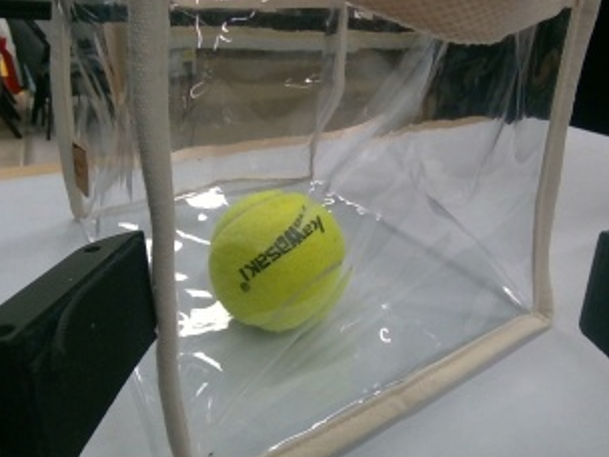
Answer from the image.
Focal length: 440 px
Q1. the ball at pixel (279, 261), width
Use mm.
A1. The ball at pixel (279, 261) is roughly 60 mm across.

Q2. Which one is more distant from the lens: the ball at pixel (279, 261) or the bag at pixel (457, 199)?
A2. Measured from the camera, the farther of the ball at pixel (279, 261) and the bag at pixel (457, 199) is the bag.

